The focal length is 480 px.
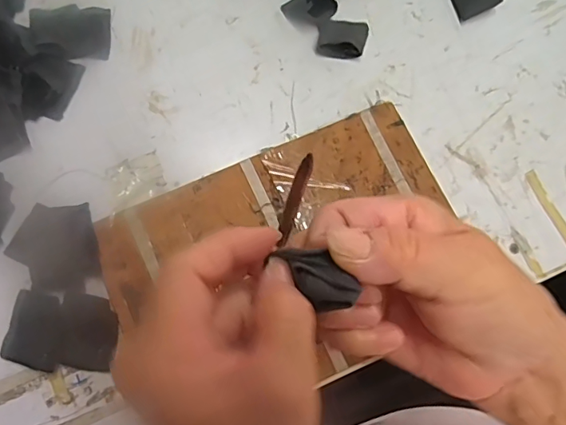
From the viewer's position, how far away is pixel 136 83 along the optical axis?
0.41 m

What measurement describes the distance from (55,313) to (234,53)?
0.867 feet

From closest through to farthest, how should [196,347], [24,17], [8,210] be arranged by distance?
[196,347]
[8,210]
[24,17]

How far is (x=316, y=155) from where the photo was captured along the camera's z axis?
39.7 centimetres

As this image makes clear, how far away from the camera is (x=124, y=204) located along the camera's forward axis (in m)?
0.38

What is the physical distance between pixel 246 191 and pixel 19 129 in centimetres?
19.6

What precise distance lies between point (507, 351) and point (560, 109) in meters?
0.33

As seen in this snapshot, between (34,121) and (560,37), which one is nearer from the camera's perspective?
(34,121)

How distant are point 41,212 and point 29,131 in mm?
71

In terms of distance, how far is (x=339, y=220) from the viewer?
19.6cm

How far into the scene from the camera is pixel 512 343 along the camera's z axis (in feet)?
0.62

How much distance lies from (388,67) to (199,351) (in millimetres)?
353

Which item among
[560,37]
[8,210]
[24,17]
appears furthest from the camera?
[560,37]

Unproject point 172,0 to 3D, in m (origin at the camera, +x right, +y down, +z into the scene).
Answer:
(-0.102, -0.195, 0.432)

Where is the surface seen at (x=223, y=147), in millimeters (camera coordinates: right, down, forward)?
(-51, -55, 402)

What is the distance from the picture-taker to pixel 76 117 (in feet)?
1.29

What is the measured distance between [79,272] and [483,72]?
0.38 metres

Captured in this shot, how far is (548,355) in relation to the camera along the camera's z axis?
196 millimetres

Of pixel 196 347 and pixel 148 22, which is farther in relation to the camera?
pixel 148 22

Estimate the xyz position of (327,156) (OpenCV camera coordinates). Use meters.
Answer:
(0.035, -0.046, 0.396)

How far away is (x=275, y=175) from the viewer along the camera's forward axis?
15.32 inches

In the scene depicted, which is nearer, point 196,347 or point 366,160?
point 196,347

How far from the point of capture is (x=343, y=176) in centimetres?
39.4
